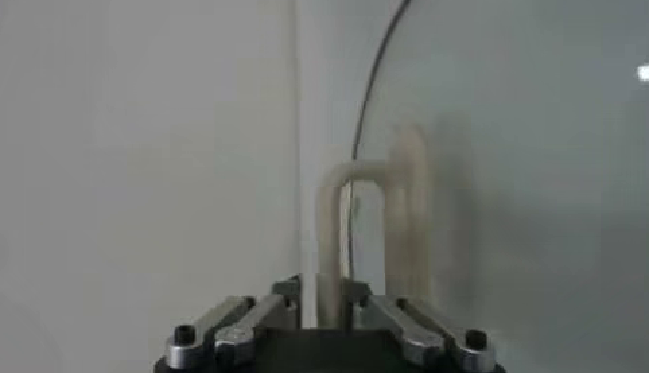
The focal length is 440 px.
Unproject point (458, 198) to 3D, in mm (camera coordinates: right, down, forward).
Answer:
(75, 7, 254)

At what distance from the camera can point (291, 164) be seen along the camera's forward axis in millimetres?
525

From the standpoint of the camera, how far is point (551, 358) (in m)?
0.177

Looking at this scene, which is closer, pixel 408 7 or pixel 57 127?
pixel 408 7

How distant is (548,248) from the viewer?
17.6 centimetres

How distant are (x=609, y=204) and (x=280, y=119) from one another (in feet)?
1.331

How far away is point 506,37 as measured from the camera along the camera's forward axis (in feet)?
0.625

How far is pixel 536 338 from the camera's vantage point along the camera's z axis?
184 millimetres

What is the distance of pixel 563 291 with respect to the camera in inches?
6.72

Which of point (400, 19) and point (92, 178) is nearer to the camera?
point (400, 19)

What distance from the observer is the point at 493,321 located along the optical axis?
0.215 m

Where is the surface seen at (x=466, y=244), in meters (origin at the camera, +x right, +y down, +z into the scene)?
(0.079, 0.032, 0.251)

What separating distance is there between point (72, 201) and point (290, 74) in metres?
0.286

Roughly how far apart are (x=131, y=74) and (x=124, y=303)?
26.0cm

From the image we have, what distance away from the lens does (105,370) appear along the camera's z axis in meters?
0.496

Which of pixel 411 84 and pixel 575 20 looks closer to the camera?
pixel 575 20

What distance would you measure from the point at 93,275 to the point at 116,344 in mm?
84
